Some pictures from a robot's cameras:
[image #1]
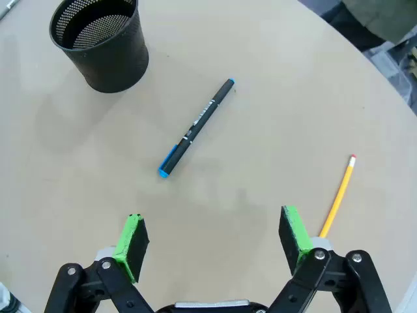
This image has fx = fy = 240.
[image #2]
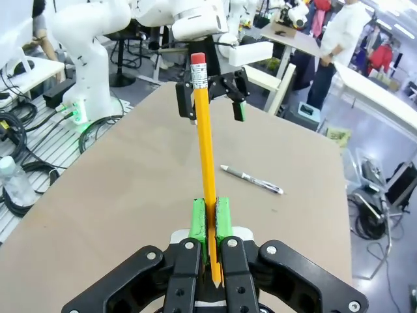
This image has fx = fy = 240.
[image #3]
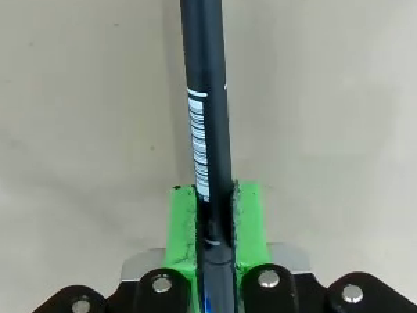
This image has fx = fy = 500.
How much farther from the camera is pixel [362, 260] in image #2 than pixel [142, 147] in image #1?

1100 mm

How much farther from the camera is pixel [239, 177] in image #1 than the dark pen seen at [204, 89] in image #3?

130 mm

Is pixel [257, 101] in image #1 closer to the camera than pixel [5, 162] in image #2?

yes

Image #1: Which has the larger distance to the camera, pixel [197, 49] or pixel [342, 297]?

pixel [197, 49]

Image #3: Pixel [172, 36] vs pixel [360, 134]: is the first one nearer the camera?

yes

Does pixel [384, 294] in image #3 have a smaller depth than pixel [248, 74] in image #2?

yes

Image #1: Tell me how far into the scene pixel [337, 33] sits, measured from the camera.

about 293 mm

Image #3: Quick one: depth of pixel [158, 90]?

about 145 mm

